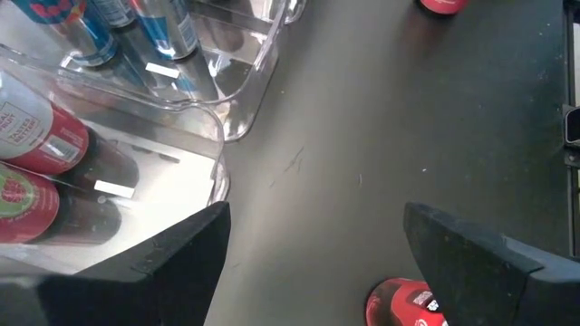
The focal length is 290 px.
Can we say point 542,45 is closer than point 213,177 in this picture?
No

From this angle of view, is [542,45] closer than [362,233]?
No

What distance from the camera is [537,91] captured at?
0.352 m

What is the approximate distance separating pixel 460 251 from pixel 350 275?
0.716 feet

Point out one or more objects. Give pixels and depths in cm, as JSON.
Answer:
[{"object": "pinkish-red can", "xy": [409, 303], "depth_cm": 19.4}]

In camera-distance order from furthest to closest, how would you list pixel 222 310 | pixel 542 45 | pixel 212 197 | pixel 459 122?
pixel 542 45
pixel 459 122
pixel 212 197
pixel 222 310

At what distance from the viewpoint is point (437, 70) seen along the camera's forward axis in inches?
13.94

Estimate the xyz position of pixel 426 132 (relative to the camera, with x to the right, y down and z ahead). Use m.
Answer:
(0.150, -0.038, 0.328)

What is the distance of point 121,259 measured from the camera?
0.213 feet

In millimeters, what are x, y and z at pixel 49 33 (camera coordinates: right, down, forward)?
(-234, -128, 280)

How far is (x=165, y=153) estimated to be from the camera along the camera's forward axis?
305mm

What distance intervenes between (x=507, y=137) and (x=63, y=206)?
18.77 inches

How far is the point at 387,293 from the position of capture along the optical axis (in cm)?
23.9

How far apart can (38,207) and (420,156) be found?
36.6 cm

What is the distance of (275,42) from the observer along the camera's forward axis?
1.161ft

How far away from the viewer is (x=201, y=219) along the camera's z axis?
89 millimetres

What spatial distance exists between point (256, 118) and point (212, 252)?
0.248 m

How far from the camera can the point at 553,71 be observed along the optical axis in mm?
361
